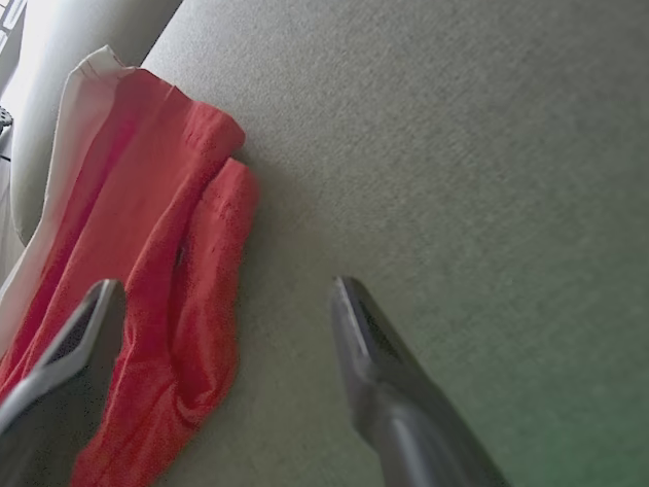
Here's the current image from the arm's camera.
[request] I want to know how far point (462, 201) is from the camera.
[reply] 132 millimeters
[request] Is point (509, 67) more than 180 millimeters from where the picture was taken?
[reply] no
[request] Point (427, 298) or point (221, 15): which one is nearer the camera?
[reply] point (427, 298)
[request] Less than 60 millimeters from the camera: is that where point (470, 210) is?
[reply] no
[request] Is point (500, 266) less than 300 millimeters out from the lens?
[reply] yes
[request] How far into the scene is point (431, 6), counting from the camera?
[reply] 158 millimeters
